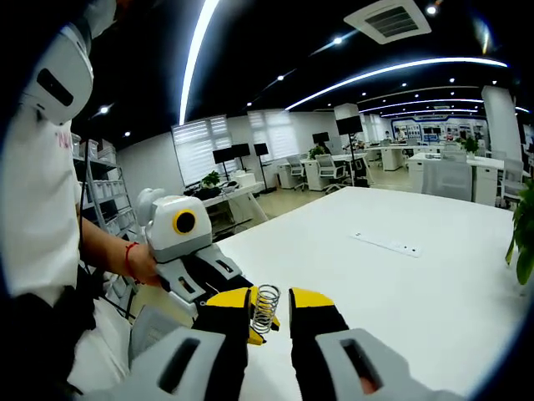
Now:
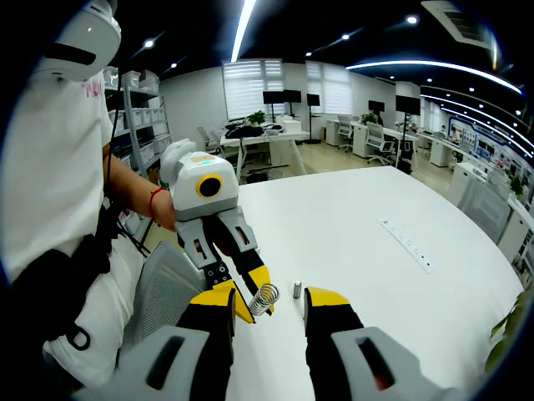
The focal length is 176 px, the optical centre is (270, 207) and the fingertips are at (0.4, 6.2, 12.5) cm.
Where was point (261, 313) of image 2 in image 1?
[267, 330]
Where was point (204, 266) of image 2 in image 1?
[195, 299]
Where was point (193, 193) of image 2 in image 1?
[171, 229]
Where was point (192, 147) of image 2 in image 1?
[163, 192]
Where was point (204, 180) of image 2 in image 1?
[180, 214]
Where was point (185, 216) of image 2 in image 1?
[165, 257]
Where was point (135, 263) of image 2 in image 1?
[122, 326]
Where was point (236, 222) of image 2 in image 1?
[215, 257]
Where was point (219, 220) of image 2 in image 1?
[199, 258]
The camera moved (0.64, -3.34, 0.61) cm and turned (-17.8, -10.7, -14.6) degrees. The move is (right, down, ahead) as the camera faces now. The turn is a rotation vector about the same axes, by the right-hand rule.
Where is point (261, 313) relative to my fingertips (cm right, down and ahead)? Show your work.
Same point in image 1: (267, 330)
Lens distortion: too large to triangulate
Estimated depth ~ 13.9 cm
Right of the camera ~ -0.8 cm
Down from the camera ~ 9.7 cm
From the fingertips = (right, down, depth) - fingertips = (-0.8, 9.7, 13.9) - (0.4, 6.2, 12.5) = (-1.2, 3.5, 1.4) cm
If I closed now, would that point be between the fingertips? no
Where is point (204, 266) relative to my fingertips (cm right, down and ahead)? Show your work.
Same point in image 1: (195, 299)
Lens distortion: too large to triangulate
Estimated depth ~ 15.4 cm
Right of the camera ~ -6.3 cm
Down from the camera ~ 5.7 cm
From the fingertips = (right, down, depth) - fingertips = (-6.3, 5.7, 15.4) - (0.4, 6.2, 12.5) = (-6.7, -0.5, 2.9) cm
If I closed now, would that point be between the fingertips? no
